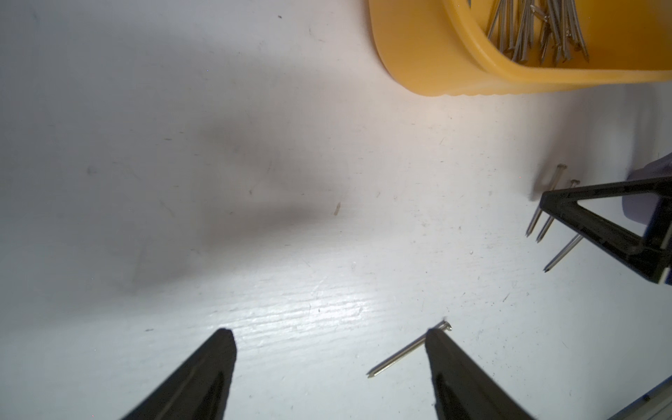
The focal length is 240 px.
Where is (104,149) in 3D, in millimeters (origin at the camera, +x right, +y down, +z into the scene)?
(-99, -23, 102)

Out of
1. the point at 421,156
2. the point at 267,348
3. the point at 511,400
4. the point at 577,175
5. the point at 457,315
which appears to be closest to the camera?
the point at 511,400

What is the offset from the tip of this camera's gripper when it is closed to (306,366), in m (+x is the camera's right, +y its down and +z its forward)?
(-0.017, 0.045, 0.053)

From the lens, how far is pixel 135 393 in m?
0.115

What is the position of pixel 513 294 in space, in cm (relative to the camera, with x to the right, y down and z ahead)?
(17.0, 7.8, 22.1)

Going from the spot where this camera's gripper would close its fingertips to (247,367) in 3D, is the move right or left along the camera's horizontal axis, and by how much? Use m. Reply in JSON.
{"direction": "left", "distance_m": 0.049}

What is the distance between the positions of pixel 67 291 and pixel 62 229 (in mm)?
26

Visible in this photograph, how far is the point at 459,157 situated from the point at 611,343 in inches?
14.42

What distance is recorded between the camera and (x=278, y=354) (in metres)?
0.141

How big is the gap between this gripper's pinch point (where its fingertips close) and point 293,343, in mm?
61

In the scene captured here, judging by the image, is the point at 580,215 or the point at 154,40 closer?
the point at 154,40

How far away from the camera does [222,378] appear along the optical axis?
0.283 feet

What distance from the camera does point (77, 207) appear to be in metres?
0.101

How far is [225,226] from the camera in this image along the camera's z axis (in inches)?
4.84

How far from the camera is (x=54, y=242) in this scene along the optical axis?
9.9 centimetres

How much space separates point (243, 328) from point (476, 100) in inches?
8.53

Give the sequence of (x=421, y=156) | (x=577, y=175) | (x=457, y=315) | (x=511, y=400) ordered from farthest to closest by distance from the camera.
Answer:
(x=577, y=175) → (x=457, y=315) → (x=421, y=156) → (x=511, y=400)

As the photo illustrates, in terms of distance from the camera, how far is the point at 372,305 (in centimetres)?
16.2

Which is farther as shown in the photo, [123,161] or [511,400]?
[123,161]

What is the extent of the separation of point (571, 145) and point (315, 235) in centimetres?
27.2

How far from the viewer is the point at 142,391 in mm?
116

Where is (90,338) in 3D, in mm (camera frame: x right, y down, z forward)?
(-110, 57, 107)

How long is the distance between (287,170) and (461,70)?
0.096 meters

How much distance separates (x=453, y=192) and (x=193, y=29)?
0.607 feet

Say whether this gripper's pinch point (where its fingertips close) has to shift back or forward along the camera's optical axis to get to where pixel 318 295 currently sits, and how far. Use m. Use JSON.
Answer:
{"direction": "forward", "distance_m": 0.051}

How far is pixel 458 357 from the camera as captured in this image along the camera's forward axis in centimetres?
7.5
